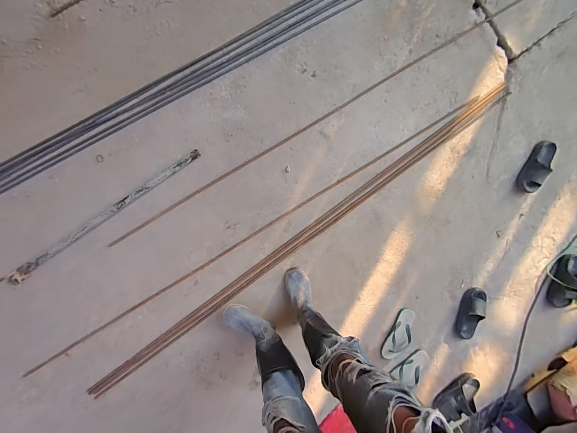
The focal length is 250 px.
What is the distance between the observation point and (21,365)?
3.883 ft

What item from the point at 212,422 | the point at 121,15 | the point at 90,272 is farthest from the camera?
the point at 212,422

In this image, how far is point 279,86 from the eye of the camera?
1035 millimetres

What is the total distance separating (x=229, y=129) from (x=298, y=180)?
0.370 meters

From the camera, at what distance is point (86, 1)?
939 mm

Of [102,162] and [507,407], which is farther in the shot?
[507,407]

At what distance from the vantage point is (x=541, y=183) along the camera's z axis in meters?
1.251

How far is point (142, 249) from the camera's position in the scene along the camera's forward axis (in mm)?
1088

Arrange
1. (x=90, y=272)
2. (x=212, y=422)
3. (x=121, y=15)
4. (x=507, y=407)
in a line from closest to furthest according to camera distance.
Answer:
(x=121, y=15), (x=90, y=272), (x=212, y=422), (x=507, y=407)

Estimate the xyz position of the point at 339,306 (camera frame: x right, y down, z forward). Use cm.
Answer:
(25.7, 45.2, 124.0)

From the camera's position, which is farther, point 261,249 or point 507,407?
point 507,407

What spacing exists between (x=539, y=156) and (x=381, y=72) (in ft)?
3.143

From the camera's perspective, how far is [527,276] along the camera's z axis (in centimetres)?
139.3

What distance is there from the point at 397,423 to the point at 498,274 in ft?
4.252

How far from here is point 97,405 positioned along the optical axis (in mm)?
1167

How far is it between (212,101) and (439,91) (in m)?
1.043

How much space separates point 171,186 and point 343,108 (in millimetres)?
824

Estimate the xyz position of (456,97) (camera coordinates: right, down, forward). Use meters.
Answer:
(0.799, -0.564, 1.169)

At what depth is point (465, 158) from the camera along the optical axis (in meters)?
1.229

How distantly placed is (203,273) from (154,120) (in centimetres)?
68.4

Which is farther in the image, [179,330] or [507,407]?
[507,407]

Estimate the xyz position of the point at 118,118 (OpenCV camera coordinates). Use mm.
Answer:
(-704, -408, 1021)

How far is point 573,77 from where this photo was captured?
1254mm
